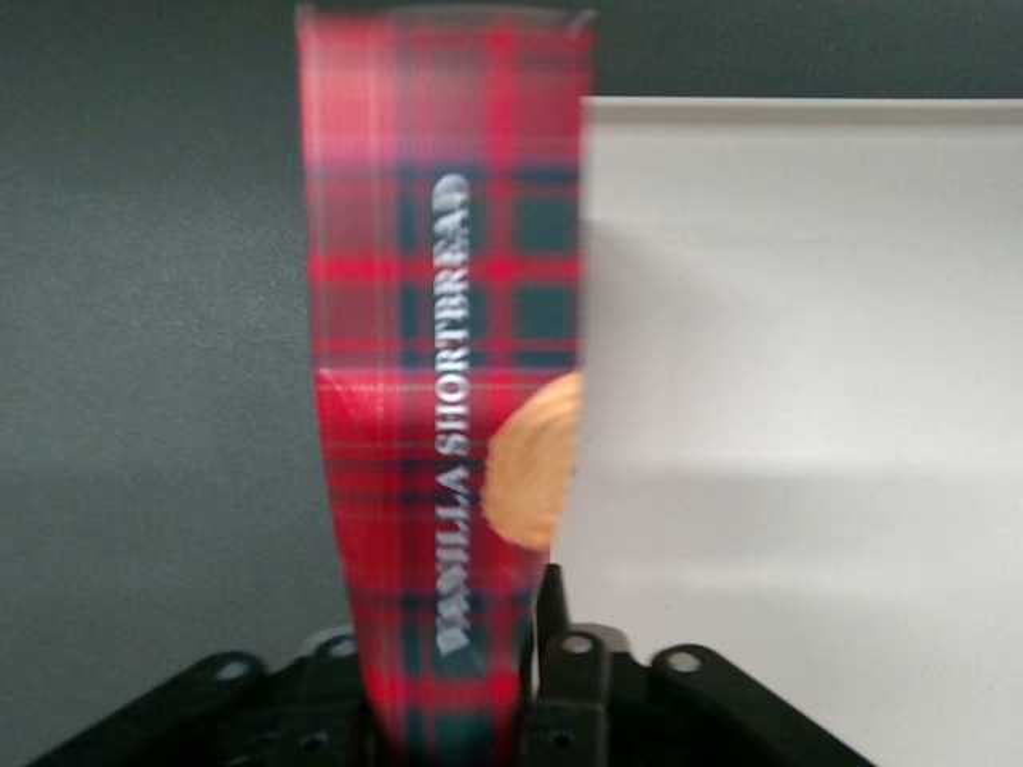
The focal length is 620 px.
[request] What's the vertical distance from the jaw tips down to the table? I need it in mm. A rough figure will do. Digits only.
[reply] 55
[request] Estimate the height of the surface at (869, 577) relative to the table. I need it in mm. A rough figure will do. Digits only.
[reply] 0
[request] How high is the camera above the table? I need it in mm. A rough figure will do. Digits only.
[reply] 220
